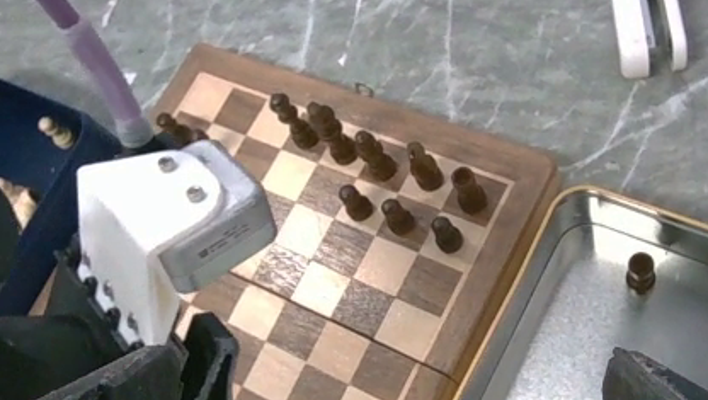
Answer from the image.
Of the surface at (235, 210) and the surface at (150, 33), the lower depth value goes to the surface at (235, 210).
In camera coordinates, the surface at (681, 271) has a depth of 40.1 centimetres.
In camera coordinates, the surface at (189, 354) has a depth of 27.4 centimetres.
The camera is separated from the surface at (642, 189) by 43.3 centimetres.
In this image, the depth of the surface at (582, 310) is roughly 41.1 centimetres.
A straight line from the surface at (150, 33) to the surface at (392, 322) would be 34.3 centimetres long.
